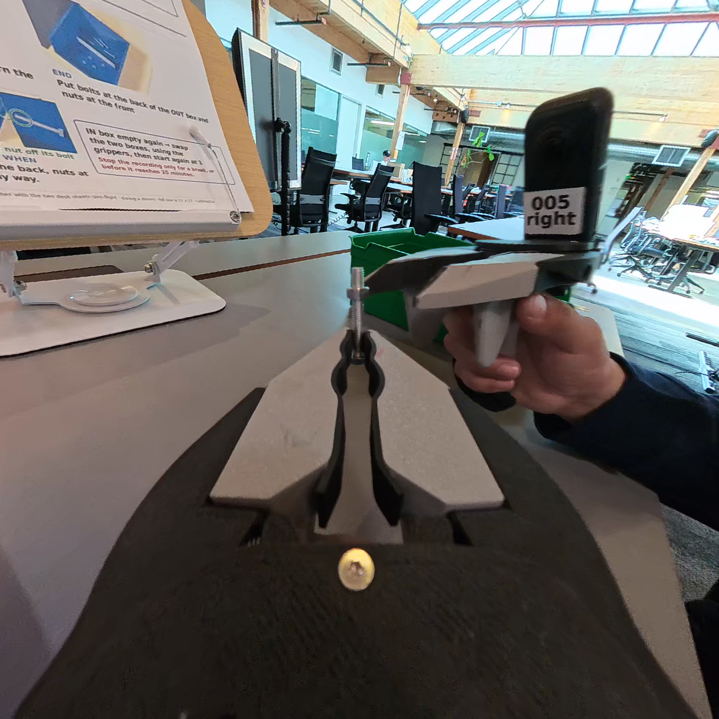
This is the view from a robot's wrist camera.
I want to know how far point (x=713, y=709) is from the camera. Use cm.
Around 21.8 cm.
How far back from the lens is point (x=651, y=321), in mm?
Around 3321 mm.
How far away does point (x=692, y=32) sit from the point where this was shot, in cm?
Around 469.5 cm.
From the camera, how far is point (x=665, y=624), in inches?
Around 6.6 in.
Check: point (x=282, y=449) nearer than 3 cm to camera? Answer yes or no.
No.
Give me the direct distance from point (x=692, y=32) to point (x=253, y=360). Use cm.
Around 855.1 cm.
